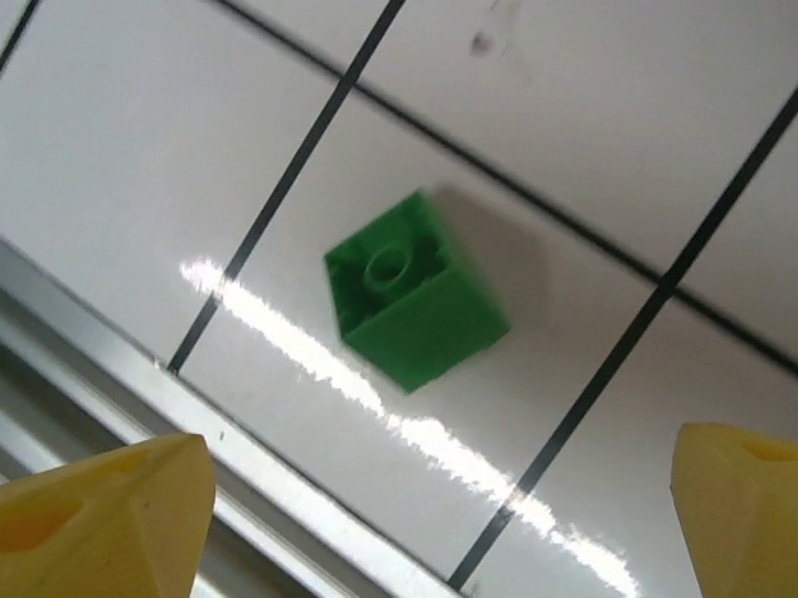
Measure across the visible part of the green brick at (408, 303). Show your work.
Physical size ≈ 4.0 cm
Endpoints: (360, 230), (451, 367)
Size in the image = √((451 - 360)² + (367 - 230)²) = 164 px
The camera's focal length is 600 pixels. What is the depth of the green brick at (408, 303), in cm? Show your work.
Distance from the camera = focal length · physical size / size in the image = 600 · 4.0 / 164 = 14.6 cm
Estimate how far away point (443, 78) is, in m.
0.159
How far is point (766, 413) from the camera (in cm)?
14.6
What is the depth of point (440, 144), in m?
0.159
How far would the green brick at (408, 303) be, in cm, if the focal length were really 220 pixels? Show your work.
Distance from the camera = focal length · physical size / size in the image = 220 · 4.0 / 164 = 5.4 cm
